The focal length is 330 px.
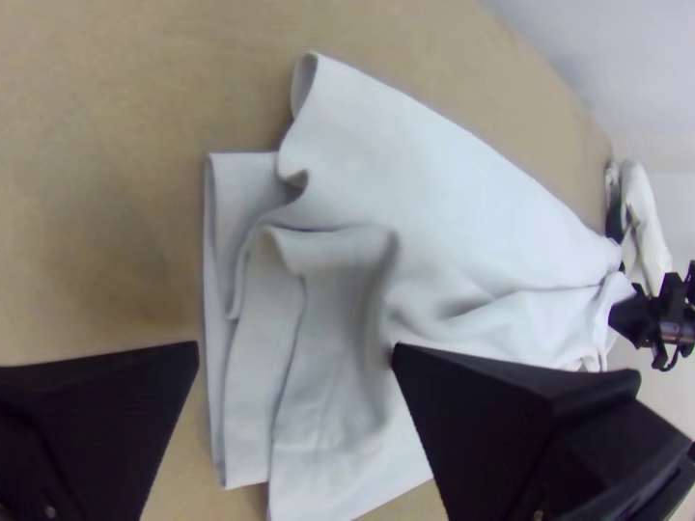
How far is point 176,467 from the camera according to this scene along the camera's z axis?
0.393 feet

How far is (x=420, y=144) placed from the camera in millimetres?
173

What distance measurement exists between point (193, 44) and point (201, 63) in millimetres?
11

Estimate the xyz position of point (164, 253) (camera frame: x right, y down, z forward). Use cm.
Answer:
(-7.1, -0.3, 11.6)

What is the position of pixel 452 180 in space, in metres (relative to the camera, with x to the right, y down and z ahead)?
(0.065, -0.048, 0.193)

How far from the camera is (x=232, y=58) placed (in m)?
0.124

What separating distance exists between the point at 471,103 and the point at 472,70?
3.5cm

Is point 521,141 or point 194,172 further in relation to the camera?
point 521,141

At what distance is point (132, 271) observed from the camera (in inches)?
4.28

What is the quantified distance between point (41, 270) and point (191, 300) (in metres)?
0.065

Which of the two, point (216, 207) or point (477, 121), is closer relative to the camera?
point (216, 207)

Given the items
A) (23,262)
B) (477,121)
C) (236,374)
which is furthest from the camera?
(477,121)

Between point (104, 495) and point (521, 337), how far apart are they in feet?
0.764

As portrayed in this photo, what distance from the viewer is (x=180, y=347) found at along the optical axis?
0.281ft

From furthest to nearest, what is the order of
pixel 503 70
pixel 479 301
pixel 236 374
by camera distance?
pixel 503 70 > pixel 479 301 > pixel 236 374

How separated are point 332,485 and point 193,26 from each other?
242 millimetres

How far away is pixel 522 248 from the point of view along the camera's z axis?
0.248m

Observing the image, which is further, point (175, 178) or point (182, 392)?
point (175, 178)

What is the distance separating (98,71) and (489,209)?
0.241 m

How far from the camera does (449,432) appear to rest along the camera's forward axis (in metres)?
0.076

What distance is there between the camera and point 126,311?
0.354 feet

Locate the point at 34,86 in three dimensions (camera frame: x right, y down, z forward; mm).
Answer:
(-123, -75, 75)

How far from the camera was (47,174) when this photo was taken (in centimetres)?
8.5
